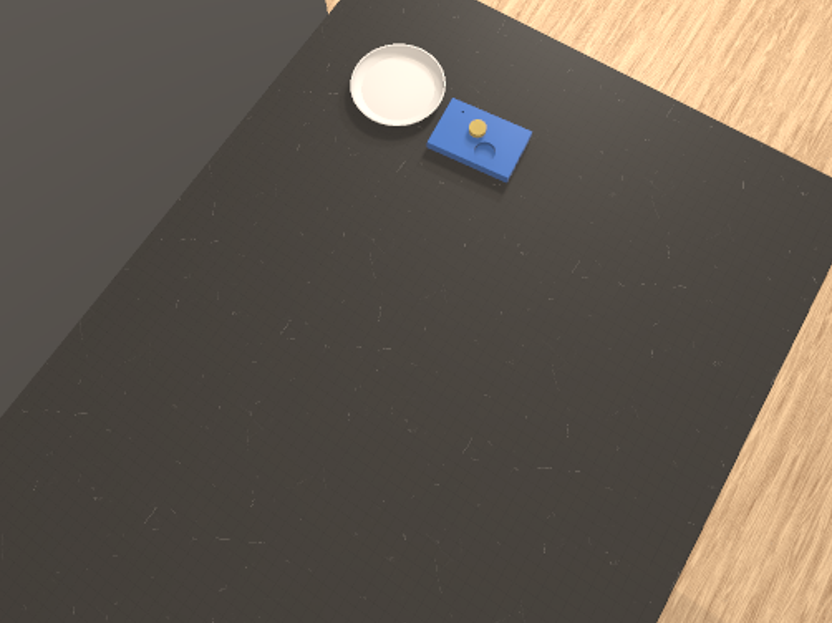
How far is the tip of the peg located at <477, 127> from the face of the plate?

1 centimetre

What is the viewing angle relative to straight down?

16°

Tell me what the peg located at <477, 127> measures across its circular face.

3 centimetres

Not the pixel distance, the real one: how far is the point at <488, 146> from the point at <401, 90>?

17 centimetres

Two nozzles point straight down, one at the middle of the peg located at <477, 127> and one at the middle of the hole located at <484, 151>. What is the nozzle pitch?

4 centimetres

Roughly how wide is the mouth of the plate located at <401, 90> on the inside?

15 centimetres

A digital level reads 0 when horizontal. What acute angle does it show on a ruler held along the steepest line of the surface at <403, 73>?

0°

